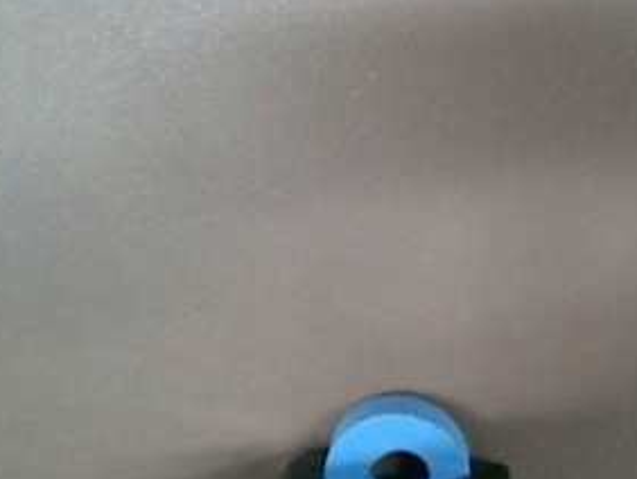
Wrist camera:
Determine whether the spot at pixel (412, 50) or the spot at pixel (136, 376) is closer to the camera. the spot at pixel (412, 50)
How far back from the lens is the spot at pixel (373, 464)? 15.1 cm
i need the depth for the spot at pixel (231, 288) 15.7 cm
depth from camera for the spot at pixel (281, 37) 14.4 cm
